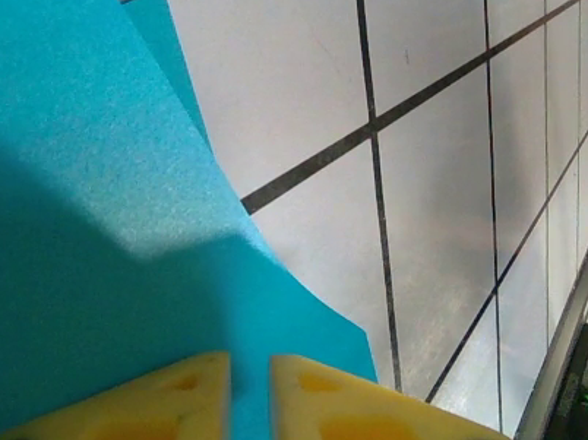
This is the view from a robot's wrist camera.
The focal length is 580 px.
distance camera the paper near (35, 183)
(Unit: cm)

6.6 cm

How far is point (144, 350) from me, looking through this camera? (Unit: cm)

8.0 cm

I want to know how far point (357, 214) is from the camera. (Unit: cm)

14.7 cm

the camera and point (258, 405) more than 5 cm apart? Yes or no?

Yes

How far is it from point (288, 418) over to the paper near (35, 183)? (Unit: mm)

41 mm

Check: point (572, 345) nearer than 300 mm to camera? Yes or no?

No

